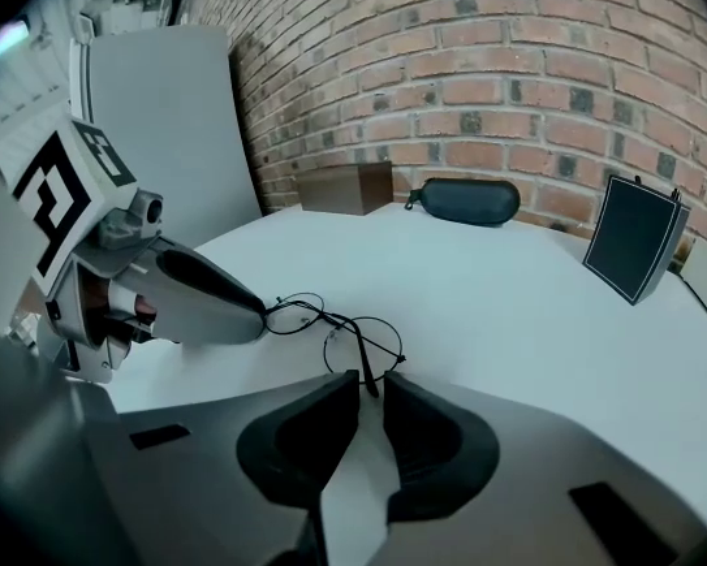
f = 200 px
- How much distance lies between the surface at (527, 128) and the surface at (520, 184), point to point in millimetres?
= 100
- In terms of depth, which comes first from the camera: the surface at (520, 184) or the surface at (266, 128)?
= surface at (520, 184)
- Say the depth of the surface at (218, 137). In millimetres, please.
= 518
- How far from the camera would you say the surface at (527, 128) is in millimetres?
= 194
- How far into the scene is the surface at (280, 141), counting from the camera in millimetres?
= 566
